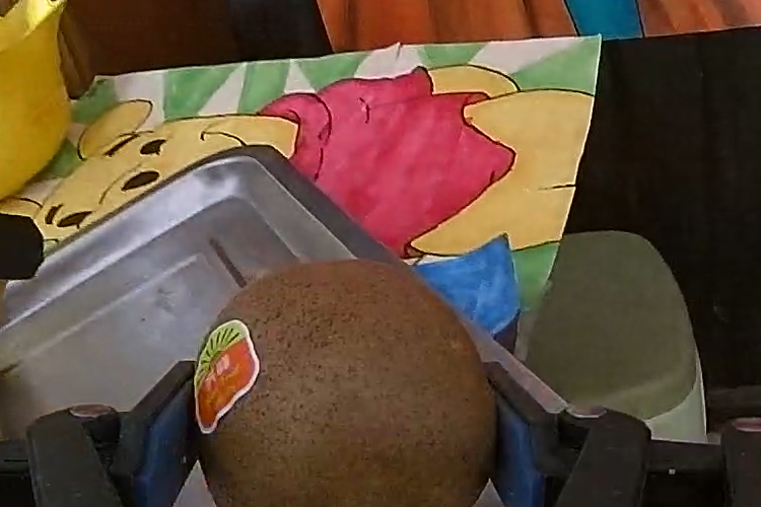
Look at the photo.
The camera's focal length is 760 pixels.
Q1. Longest side of the orange-green sticker — how long? Give it in centimeters.
A1. Approx. 1.9 centimetres.

